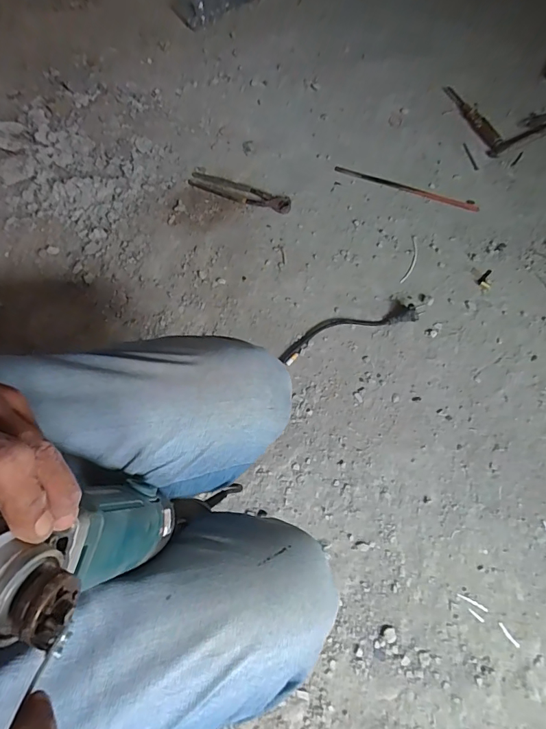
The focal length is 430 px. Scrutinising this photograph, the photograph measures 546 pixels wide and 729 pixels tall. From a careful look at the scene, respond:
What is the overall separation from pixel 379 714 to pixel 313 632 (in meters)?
0.395

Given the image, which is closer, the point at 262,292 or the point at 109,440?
the point at 109,440

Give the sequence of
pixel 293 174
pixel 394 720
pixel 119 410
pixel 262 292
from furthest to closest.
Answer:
pixel 293 174
pixel 262 292
pixel 394 720
pixel 119 410

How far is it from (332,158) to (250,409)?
76.3 centimetres

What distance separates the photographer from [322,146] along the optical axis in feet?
3.071

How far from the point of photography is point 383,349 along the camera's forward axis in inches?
30.46

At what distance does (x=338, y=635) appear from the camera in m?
0.629

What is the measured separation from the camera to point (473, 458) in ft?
2.307

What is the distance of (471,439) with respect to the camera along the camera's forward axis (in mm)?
713

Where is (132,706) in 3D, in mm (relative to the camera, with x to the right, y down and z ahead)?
(-98, 238, 298)

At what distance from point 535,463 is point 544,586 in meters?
0.181

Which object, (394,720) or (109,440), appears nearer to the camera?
(109,440)

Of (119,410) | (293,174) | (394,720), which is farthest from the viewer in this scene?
(293,174)

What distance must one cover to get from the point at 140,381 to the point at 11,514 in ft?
0.606

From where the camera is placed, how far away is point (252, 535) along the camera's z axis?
14.75 inches

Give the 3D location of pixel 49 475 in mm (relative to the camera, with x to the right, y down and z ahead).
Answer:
(-108, 54, 207)

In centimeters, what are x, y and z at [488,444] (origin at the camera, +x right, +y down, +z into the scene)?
(35.7, 13.3, 71.0)

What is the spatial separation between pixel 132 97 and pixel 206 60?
8.39 inches

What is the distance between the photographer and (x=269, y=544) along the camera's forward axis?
0.365 meters

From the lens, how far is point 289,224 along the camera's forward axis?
0.873m

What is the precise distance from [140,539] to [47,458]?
0.135 m

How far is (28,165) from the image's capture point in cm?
88.4

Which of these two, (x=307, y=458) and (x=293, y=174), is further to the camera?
(x=293, y=174)
